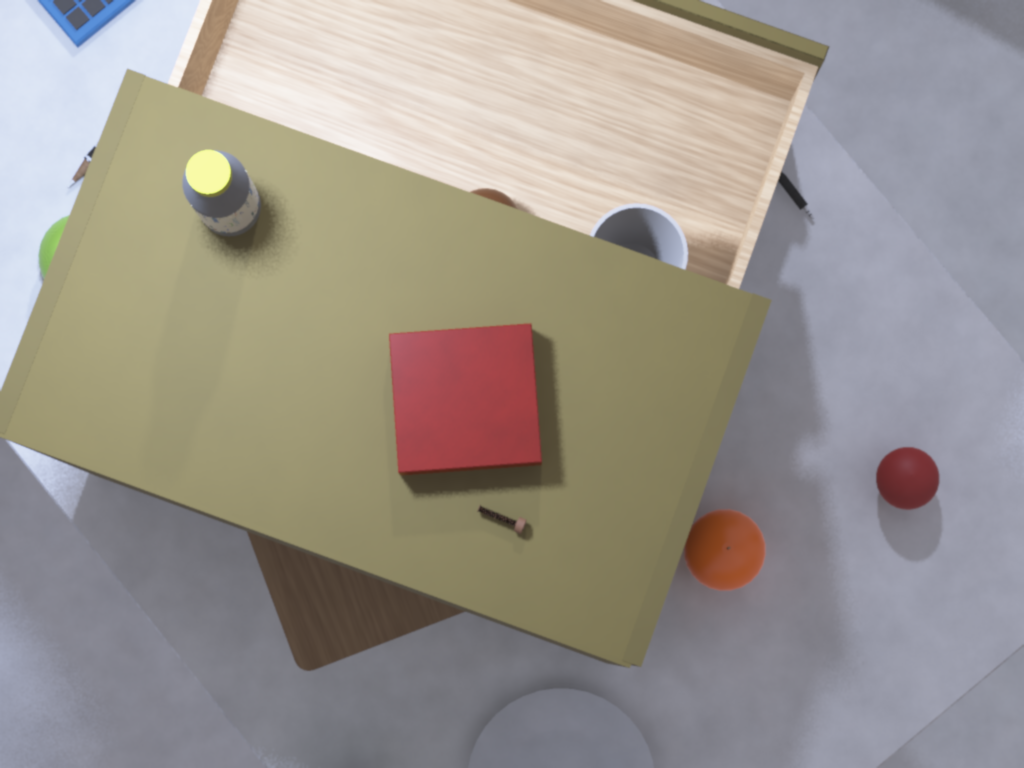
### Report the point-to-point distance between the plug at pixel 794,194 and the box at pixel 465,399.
0.57 metres.

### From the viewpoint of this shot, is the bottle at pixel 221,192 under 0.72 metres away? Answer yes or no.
No.

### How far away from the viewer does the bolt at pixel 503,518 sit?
1.66 metres.

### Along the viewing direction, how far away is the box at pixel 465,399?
1.65 metres.

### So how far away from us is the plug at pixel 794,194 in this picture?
2.11 metres.

